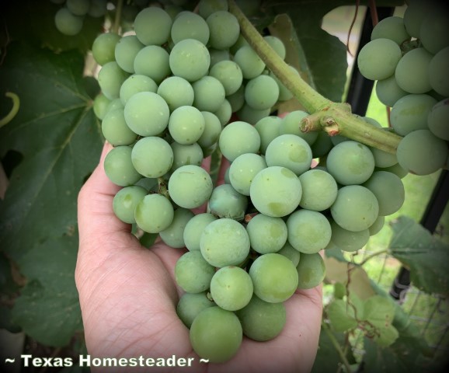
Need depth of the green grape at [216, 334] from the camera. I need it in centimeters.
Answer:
The green grape at [216, 334] sits about 20.4 cm away.
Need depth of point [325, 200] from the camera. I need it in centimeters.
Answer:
Point [325, 200] sits about 21.2 cm away.
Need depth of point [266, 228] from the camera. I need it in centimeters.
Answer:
Point [266, 228] sits about 21.3 cm away.
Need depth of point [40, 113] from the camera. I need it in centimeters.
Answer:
Point [40, 113] sits about 30.5 cm away.
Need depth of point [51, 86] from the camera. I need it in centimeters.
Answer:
Point [51, 86] sits about 30.6 cm away.
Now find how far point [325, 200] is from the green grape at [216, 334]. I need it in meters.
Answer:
Estimated: 0.060 m.
